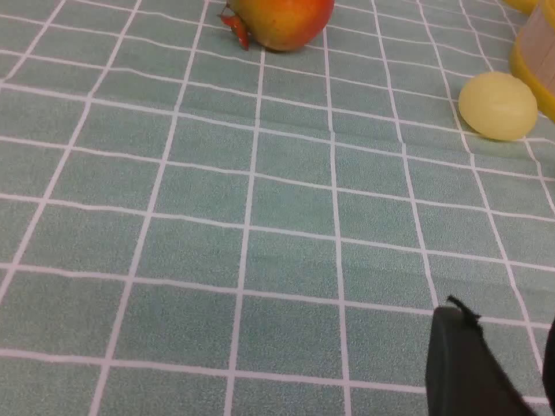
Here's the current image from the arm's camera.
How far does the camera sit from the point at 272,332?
approx. 222 millimetres
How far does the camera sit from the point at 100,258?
approx. 232 millimetres
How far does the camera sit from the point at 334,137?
approx. 327 millimetres
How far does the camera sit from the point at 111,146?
approx. 282 millimetres
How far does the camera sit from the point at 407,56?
approx. 419 millimetres
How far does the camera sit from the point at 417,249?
approx. 273 millimetres
